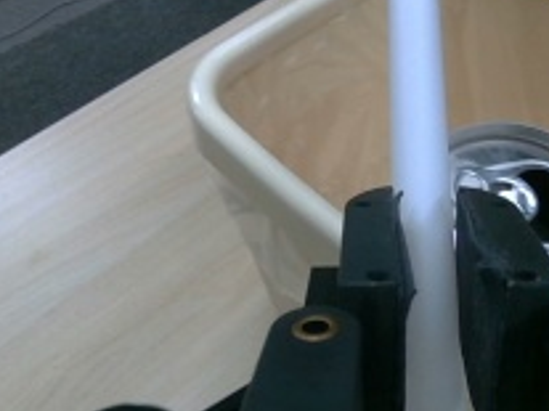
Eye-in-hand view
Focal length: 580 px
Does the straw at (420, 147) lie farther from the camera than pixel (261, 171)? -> No.
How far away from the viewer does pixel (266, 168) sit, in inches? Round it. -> In this image, the depth of pixel (266, 168) is roughly 6 inches.
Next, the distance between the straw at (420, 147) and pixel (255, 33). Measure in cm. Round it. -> The distance from the straw at (420, 147) to pixel (255, 33) is 10 centimeters.
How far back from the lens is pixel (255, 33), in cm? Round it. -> The camera sees pixel (255, 33) at a depth of 20 centimeters.
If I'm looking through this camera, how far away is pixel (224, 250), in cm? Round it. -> Pixel (224, 250) has a depth from the camera of 33 centimeters.
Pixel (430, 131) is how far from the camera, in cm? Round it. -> Pixel (430, 131) lies at roughly 11 centimeters from the camera.
